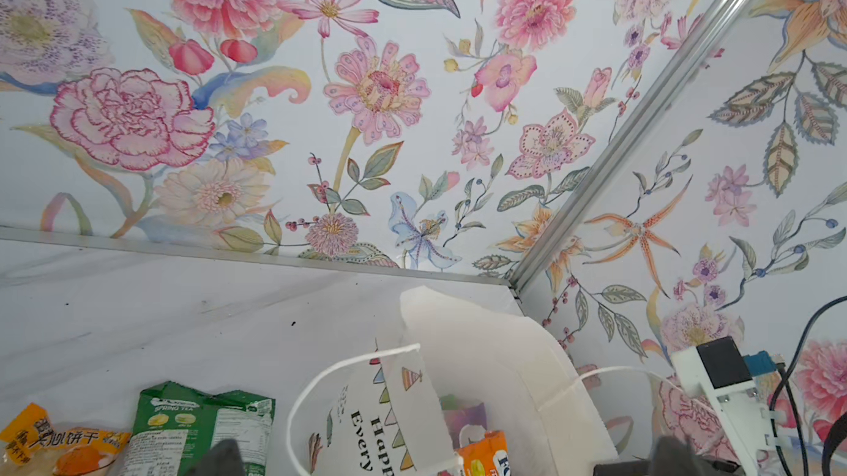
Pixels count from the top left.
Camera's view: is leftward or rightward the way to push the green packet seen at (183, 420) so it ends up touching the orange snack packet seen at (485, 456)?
rightward

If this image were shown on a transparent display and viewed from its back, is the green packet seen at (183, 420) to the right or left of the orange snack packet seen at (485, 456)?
right

